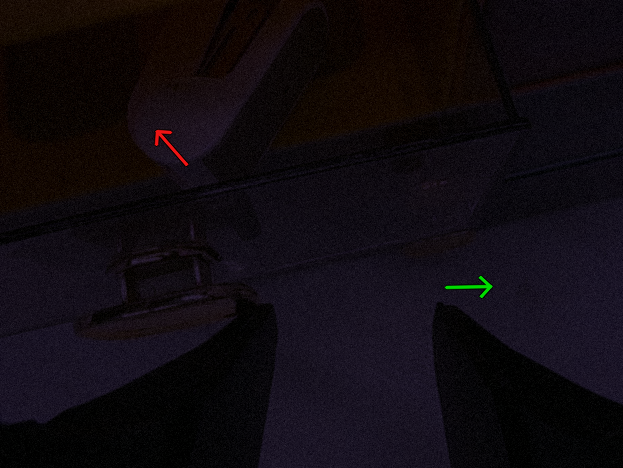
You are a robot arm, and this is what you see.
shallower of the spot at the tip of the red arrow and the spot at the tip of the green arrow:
The spot at the tip of the red arrow.
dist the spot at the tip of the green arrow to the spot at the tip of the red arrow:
23.2 cm.
